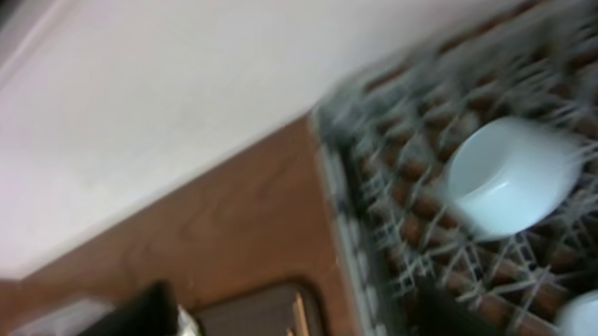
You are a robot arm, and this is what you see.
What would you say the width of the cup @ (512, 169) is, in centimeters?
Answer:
Looks like 11.0 centimeters.
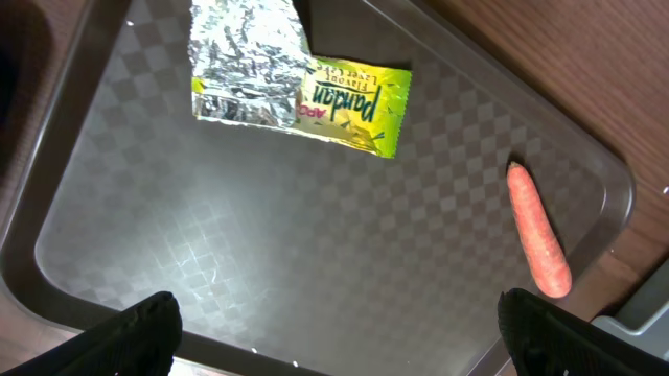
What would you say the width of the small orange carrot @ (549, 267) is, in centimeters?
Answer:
Looks like 2.3 centimeters.
